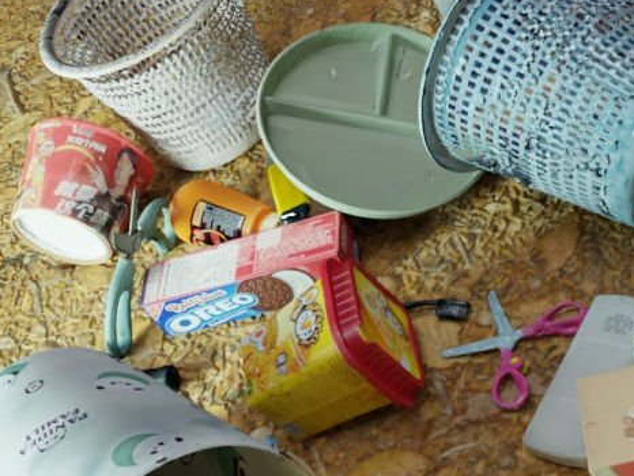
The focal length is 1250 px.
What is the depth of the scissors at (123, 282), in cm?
121.9
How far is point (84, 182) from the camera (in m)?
1.256
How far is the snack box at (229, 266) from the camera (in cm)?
117.4
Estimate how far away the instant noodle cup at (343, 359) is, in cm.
103.8
